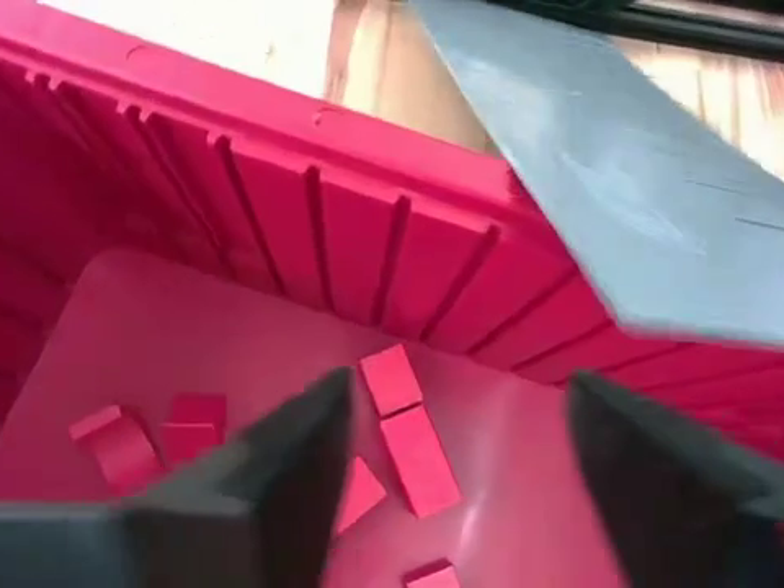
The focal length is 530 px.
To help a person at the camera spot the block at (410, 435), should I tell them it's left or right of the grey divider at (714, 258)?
left

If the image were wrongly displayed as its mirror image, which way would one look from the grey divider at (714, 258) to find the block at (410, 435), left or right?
right

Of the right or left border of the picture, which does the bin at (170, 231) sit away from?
right

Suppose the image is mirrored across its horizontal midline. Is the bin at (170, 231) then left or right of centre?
left

